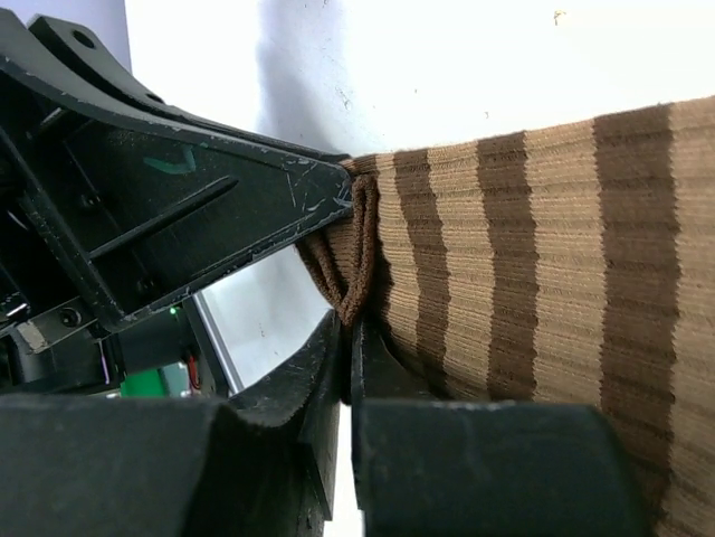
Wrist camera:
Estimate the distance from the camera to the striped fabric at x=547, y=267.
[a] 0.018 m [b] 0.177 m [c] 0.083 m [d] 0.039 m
[c] 0.083 m
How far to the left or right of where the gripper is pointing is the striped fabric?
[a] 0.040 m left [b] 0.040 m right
[b] 0.040 m right
